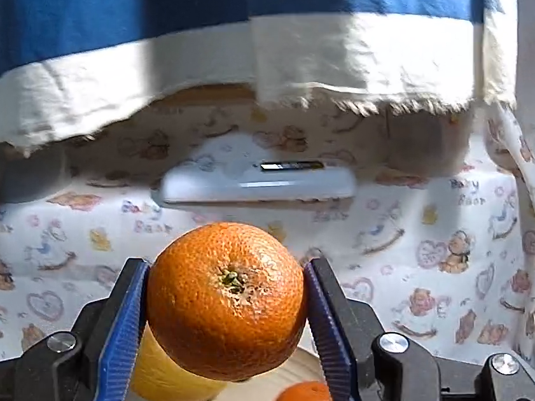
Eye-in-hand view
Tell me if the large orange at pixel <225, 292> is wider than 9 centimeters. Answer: no
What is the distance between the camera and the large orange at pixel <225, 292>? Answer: Relative to the camera, the large orange at pixel <225, 292> sits at a depth of 9.9 centimeters.
